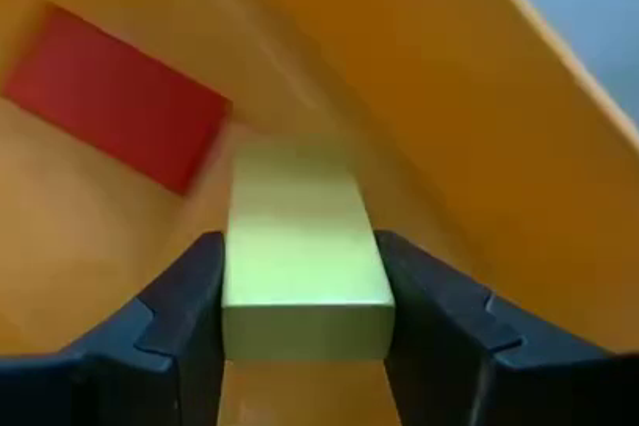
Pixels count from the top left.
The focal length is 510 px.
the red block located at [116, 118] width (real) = 2.9cm
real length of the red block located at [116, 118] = 5.8cm
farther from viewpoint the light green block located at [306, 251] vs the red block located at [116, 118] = the red block
